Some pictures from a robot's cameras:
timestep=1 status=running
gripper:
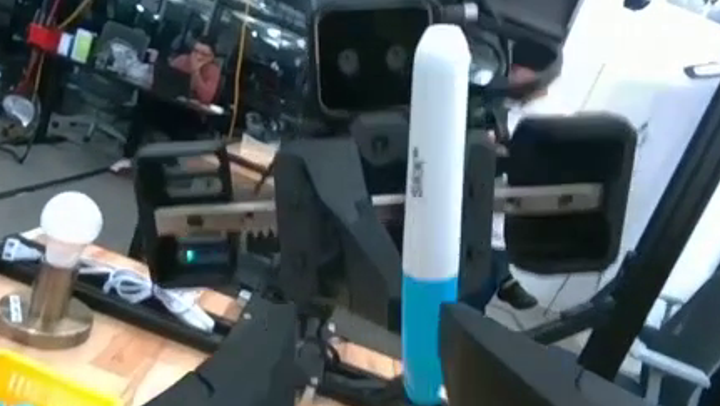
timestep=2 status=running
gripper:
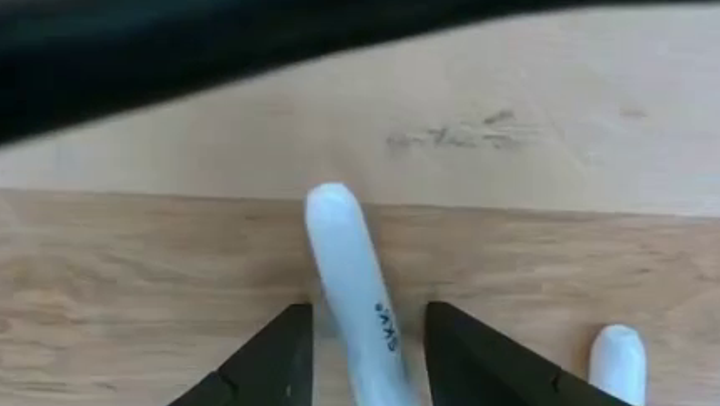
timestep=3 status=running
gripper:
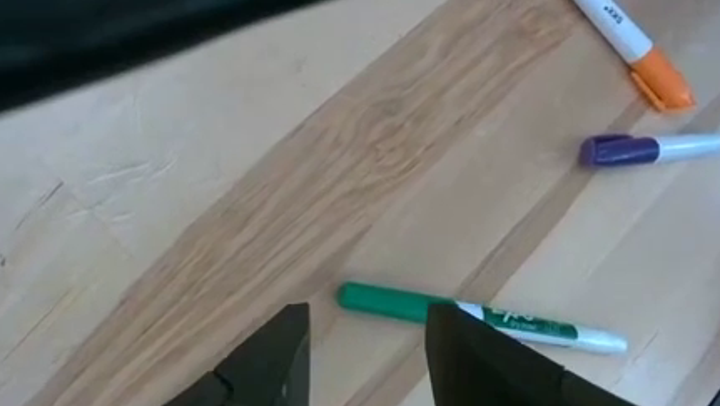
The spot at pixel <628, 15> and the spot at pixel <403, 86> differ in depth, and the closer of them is the spot at pixel <403, 86>.
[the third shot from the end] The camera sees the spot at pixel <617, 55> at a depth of 3.96 m.
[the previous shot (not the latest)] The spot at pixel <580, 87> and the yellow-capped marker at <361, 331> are 0.06 m apart.
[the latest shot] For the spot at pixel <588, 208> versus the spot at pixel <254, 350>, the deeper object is the spot at pixel <588, 208>.
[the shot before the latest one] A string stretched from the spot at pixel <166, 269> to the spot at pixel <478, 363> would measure 0.06 m.
